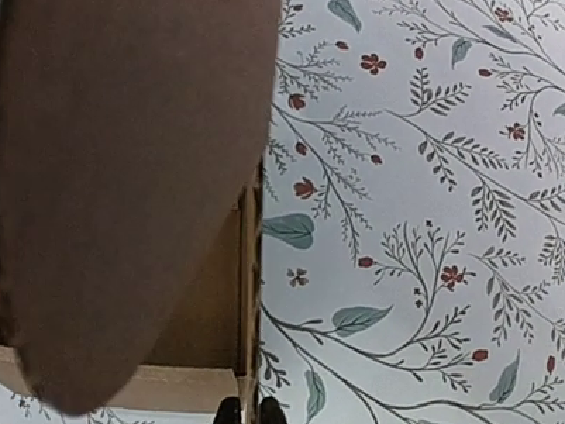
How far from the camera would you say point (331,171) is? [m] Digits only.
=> 0.271
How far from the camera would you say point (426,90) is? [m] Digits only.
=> 0.296
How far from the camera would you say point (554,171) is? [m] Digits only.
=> 0.288
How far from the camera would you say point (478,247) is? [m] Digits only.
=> 0.265
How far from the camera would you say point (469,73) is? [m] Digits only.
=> 0.305
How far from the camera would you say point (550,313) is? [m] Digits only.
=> 0.257
